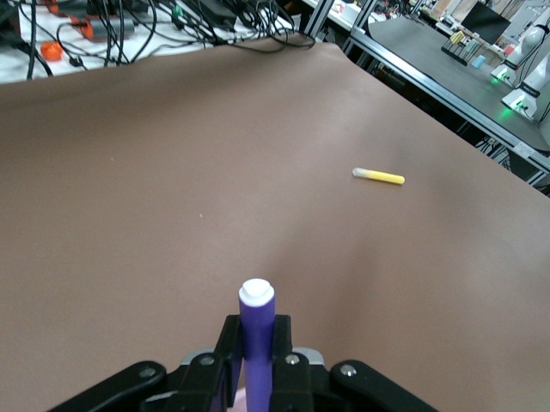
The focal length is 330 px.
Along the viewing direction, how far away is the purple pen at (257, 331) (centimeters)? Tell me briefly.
The depth of the purple pen at (257, 331) is 14.3 centimeters.
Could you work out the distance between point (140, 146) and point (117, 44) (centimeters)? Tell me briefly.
distance from point (140, 146) to point (117, 44) is roughly 26.2 centimeters
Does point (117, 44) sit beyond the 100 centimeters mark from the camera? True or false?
False.
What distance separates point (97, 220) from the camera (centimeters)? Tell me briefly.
The range from the camera to point (97, 220) is 35.7 centimeters.
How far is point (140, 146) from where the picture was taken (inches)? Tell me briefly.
In camera coordinates, point (140, 146) has a depth of 18.2 inches.
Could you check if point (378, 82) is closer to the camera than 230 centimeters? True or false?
True.
